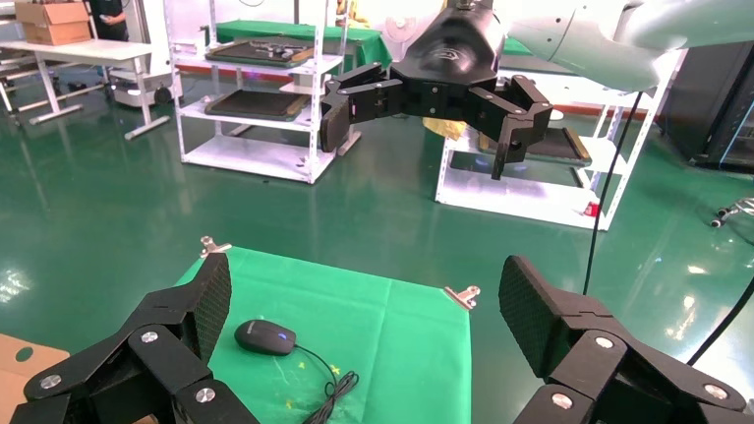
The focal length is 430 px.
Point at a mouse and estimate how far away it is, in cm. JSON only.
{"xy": [261, 336], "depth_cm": 68.8}
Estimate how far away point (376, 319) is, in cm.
78.8
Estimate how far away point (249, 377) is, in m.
0.67
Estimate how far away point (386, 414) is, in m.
0.63
